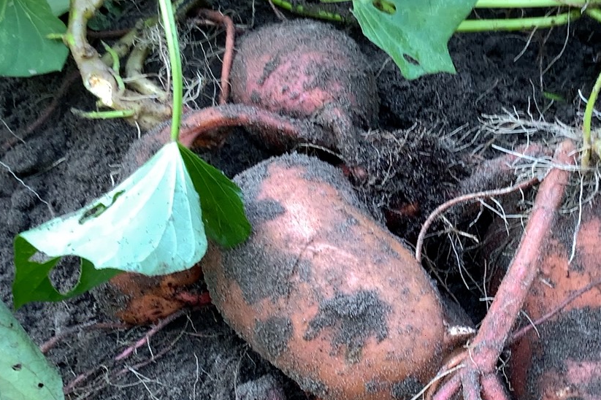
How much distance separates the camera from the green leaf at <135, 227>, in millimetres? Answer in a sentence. The range from the camera to the green leaf at <135, 227> is 375 mm.
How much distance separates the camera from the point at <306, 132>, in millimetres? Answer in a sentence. The range from the camera to the point at <306, 132> is 447 mm.
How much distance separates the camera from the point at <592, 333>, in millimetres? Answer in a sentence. The range from the camera to the point at <592, 333> is 437 mm.
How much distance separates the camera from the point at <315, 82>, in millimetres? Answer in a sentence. The range from the camera to the point at <315, 82> is 454 mm.
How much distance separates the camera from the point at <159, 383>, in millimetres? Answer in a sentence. The range from the camera to the point at <159, 383> is 463 mm.
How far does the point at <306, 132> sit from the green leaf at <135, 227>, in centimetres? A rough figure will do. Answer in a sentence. A string stretched from the green leaf at <135, 227> to the point at <306, 132> would measure 10 cm.
